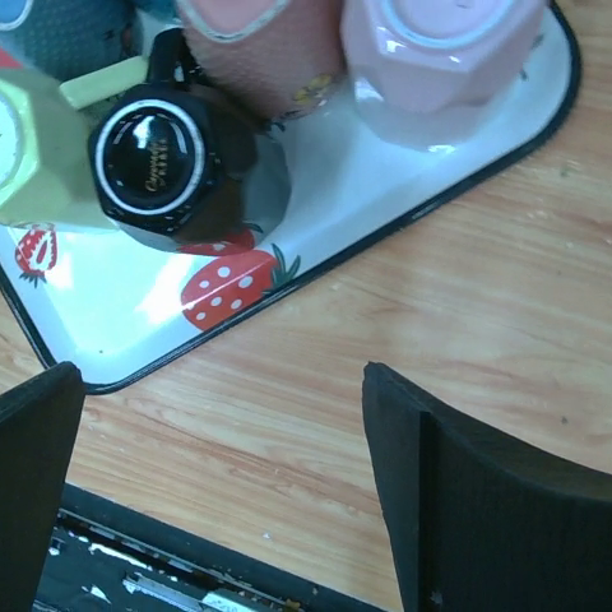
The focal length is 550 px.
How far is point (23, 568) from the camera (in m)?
0.11
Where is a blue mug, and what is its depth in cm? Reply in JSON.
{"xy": [69, 37], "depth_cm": 28.0}
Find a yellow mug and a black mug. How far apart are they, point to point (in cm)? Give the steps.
Yellow mug: at (9, 121), depth ≈ 23.8 cm
Black mug: at (189, 166), depth ≈ 22.0 cm
Offset in the image plane ≈ 8.4 cm
Depth offset = 23.8 - 22.0 = 1.8 cm
Distance = √(offset in the image plane² + depth offset²) = √(8.4² + 1.8²) = 8.6 cm
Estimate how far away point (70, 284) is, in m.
0.36
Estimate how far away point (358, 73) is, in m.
0.23
